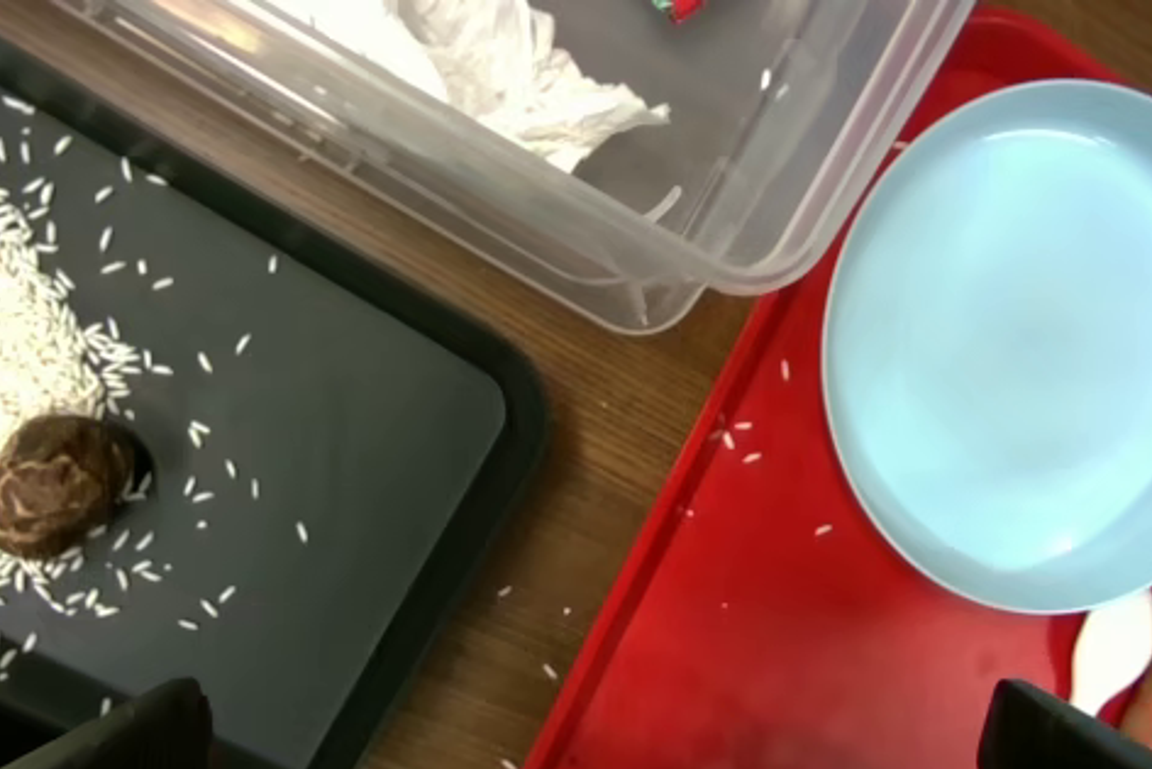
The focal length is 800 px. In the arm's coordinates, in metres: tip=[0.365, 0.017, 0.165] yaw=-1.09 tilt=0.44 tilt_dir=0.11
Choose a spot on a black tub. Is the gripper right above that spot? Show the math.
Black tub: pixel (311, 440)
Where the gripper would land: (514, 516)
Offset right in the picture ≈ -0.065 m
Offset up in the picture ≈ 0.025 m
Picture right, in the arm's axes = (cos(yaw), sin(yaw)) = (cos(-1.09), sin(-1.09)) = (0.462, -0.887)
Picture up, in the arm's axes = (-sin(yaw), cos(yaw)) = (0.887, 0.462)
Move = offset right · picture right + offset up · picture up = -0.065 · (0.462, -0.887) + 0.025 · (0.887, 0.462) = (-0.008, 0.069) m
New position = tip + move = (0.365, 0.017) + (-0.008, 0.069) = (0.357, 0.086) m
Distance to move = √((-0.008)² + 0.069²) = 0.069 m
Lined up (within 0.02 m)? 0.069 ≥ 0.02, so no
